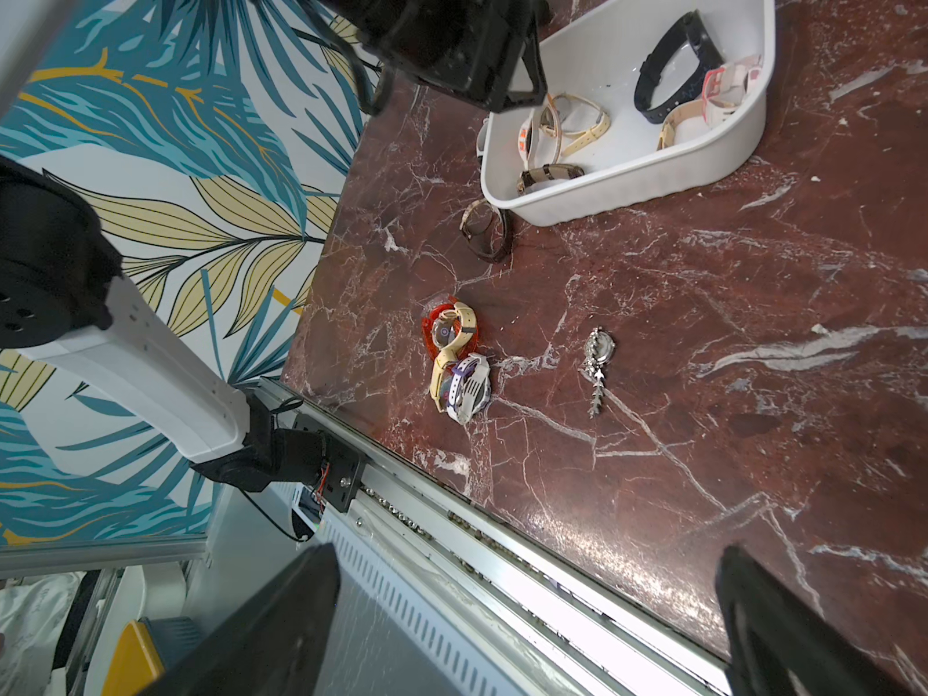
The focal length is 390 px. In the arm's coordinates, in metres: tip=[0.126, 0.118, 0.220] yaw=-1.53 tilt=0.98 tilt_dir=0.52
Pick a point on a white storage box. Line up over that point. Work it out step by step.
White storage box: at (593, 56)
Where the gripper would land: (705, 527)
Error right in the image ≈ -0.035 m
Error up in the image ≈ 0.396 m
Image right, in the arm's axes = (cos(yaw), sin(yaw)) = (cos(-1.53), sin(-1.53)) = (0.041, -0.999)
Image up, in the arm's axes = (-sin(yaw), cos(yaw)) = (0.999, 0.041)
Move = error right · image right + error up · image up = -0.035 · (0.041, -0.999) + 0.396 · (0.999, 0.041) = (0.394, 0.051) m
New position = tip + move = (0.126, 0.118) + (0.394, 0.051) = (0.520, 0.169) m
Length of the move = √(0.394² + 0.051²) = 0.397 m
Lined up before the move (within 0.02 m)? 0.397 ≥ 0.02, so no
